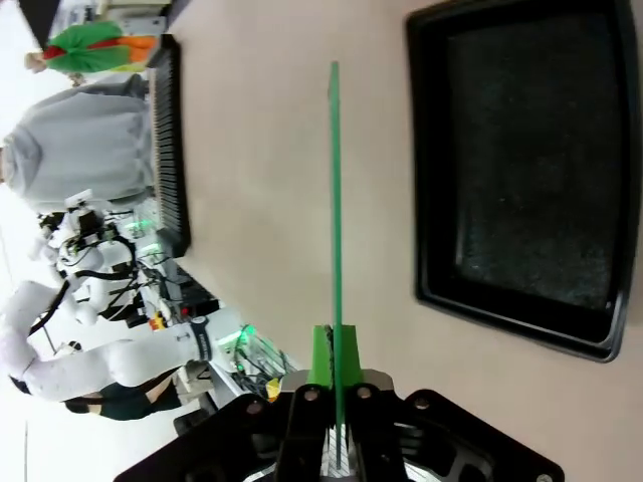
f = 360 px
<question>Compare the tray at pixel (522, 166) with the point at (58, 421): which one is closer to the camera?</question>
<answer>The tray at pixel (522, 166) sits closer.</answer>
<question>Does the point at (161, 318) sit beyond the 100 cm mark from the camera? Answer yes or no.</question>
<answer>Yes</answer>
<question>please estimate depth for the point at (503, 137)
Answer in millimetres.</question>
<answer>The depth is 177 mm.</answer>
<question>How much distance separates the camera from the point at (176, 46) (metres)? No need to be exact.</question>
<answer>The depth is 0.62 m.</answer>
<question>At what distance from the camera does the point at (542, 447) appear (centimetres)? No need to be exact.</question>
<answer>Around 20 cm.</answer>
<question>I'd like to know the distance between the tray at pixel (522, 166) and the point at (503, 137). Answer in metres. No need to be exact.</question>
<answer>About 0.02 m.</answer>
